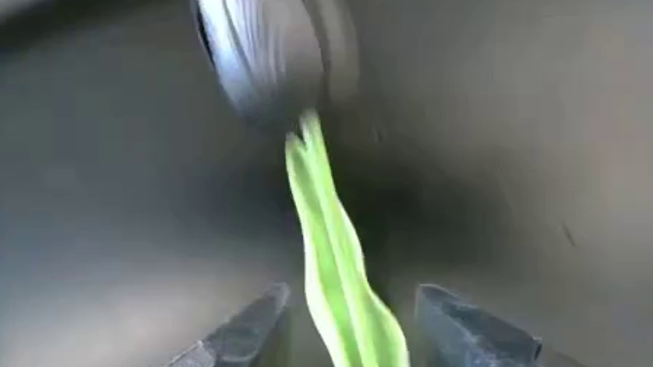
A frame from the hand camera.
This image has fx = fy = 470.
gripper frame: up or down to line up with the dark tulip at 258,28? up
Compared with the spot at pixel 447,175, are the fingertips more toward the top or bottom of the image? bottom
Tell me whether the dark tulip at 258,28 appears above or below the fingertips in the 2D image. above
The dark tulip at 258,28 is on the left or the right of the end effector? left
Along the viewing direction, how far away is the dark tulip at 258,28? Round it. 9 centimeters
